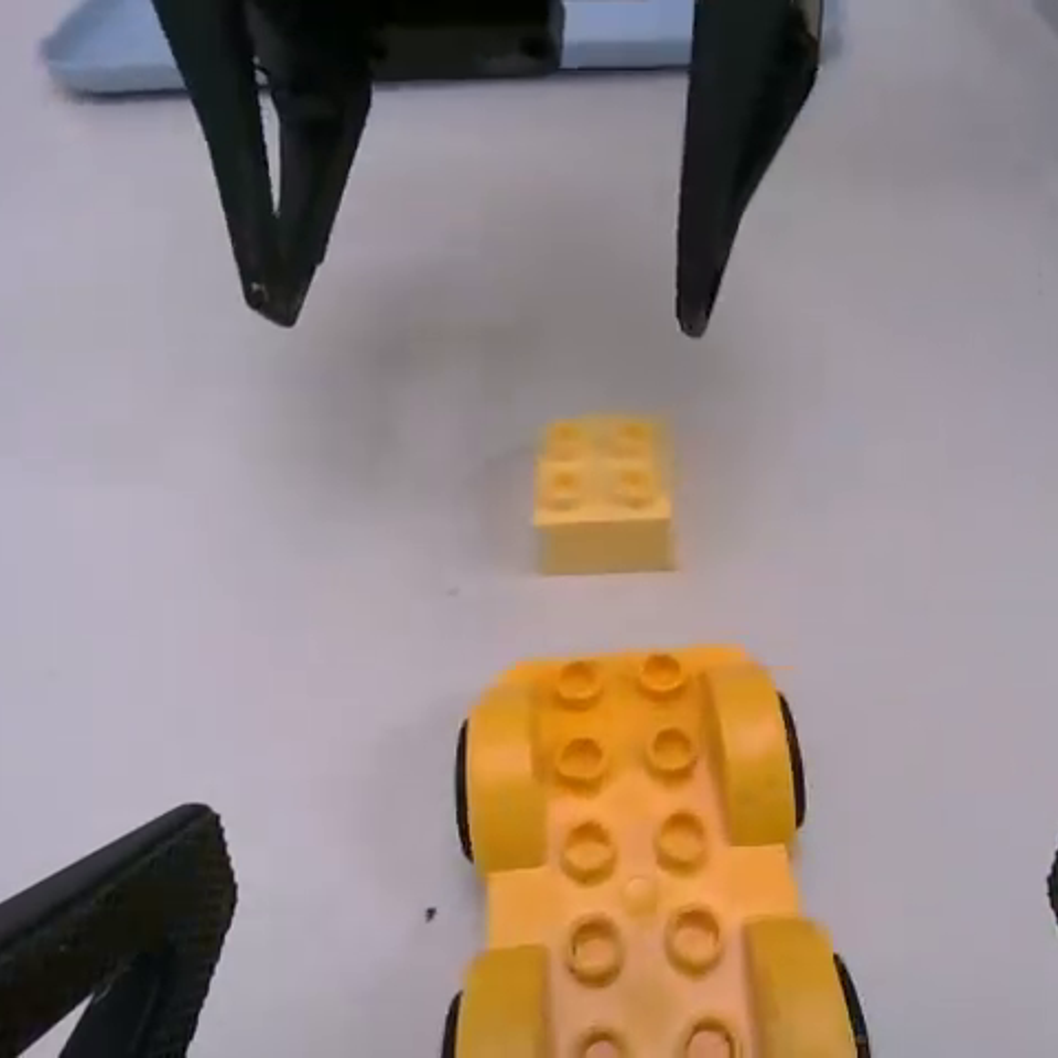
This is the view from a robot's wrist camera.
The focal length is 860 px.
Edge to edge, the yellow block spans 3.3cm.
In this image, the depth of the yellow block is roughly 20.6cm.
